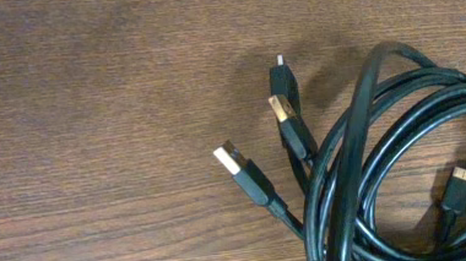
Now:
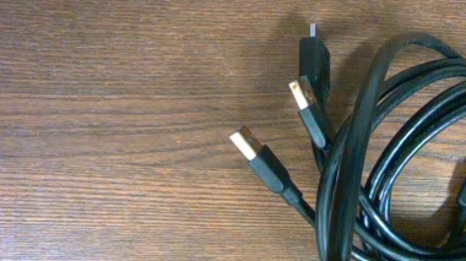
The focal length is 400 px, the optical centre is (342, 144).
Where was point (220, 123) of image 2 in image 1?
[216, 209]
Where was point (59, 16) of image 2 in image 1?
[64, 139]
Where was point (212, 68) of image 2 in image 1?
[203, 160]
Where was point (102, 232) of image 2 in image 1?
out of view
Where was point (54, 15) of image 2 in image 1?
[60, 139]
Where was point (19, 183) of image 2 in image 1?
out of view
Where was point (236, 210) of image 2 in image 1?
out of view
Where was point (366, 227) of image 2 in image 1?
out of view
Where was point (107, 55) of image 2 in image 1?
[109, 166]
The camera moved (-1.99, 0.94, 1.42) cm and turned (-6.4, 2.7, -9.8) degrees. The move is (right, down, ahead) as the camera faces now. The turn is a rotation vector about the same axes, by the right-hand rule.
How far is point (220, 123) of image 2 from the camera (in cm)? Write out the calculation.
Same point in image 1: (216, 209)
Lens distortion: small
Corrected for the turn = (216, 209) rotated by (6.4, -2.7, 9.8) degrees = (191, 141)
Disparity in x = 191 - 220 = -29 px
Pixels from centre = 191 - 342 = -151 px
Depth = (focal length * move right - pixels from centre * move ahead) / disparity = (400 * (-1.99) - (-151) * 1.42) / (-29) = (-796 - (-214.42)) / (-29) = -581.58 / (-29) = 20.1 cm
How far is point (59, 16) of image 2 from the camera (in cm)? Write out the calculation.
Same point in image 1: (64, 139)
Lens distortion: small
Corrected for the turn = (64, 139) rotated by (6.4, -2.7, 9.8) degrees = (40, 42)
Disparity in y = 42 - 16 = 26 px
Pixels from centre = 42 - 144 = -102 px
Depth = (focal length * move down - pixels from centre * move ahead) / disparity = (400 * 0.94 - (-102) * 1.42) / 26 = (376 - (-144.84)) / 26 = 520.84 / 26 = 20.0 cm
